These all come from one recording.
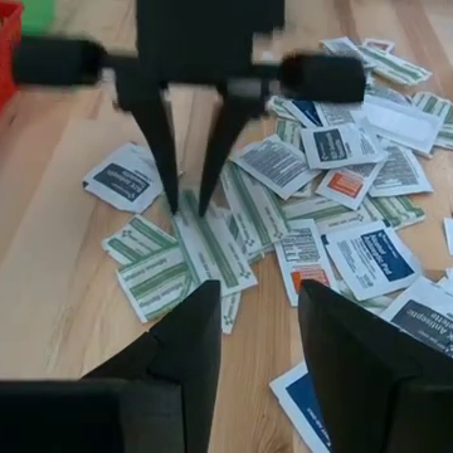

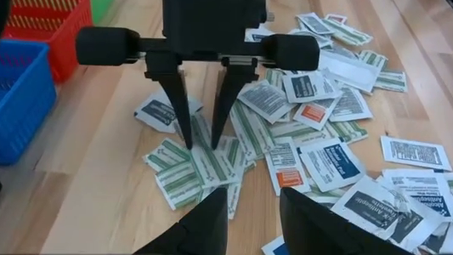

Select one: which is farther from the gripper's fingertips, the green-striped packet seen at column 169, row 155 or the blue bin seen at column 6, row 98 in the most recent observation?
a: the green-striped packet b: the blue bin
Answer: b
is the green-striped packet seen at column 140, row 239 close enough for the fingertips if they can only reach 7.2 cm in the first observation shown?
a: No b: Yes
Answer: a
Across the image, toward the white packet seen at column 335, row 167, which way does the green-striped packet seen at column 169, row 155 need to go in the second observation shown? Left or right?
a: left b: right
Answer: b
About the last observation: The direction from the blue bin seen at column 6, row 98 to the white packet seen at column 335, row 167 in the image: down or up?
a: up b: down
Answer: b
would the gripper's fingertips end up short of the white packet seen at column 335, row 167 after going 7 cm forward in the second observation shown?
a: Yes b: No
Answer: a
